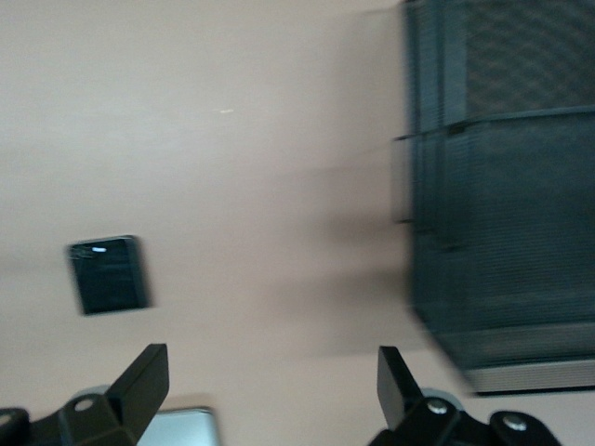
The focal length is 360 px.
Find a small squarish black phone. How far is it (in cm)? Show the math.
Position in the image: (108, 275)
Edges: (102, 238), (115, 311)
Size in the image = sqrt((115 - 102)^2 + (311 - 238)^2) = 74 px
True size ≈ 8.5 cm
Distance from the camera = focal length * true size / size in the image = 360 * 8.5 / 74 = 41.4 cm
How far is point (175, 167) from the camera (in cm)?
38.0
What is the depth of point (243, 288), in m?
0.403
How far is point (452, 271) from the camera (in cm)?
28.7
